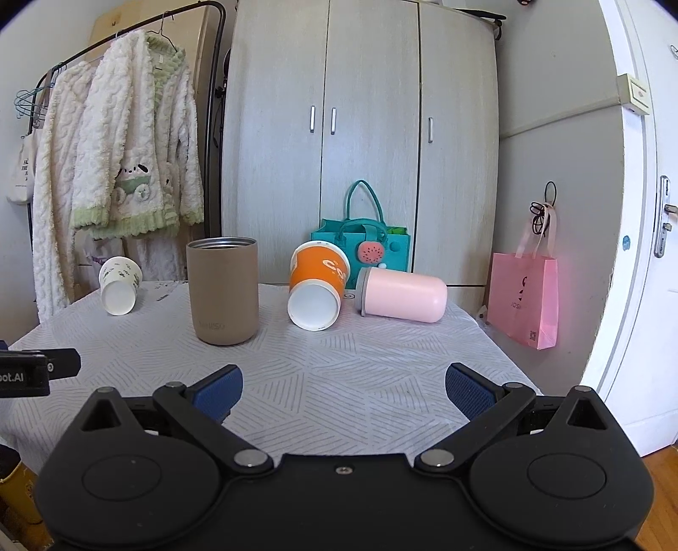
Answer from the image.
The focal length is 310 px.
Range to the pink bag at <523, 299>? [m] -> It's 0.855 meters away.
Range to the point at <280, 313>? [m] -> It's 0.406 meters away.
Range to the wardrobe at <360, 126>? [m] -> It's 0.994 meters away.
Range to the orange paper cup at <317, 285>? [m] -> It's 0.345 meters away.
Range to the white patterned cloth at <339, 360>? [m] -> It's 0.299 meters away.
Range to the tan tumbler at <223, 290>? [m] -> It's 0.288 meters away.
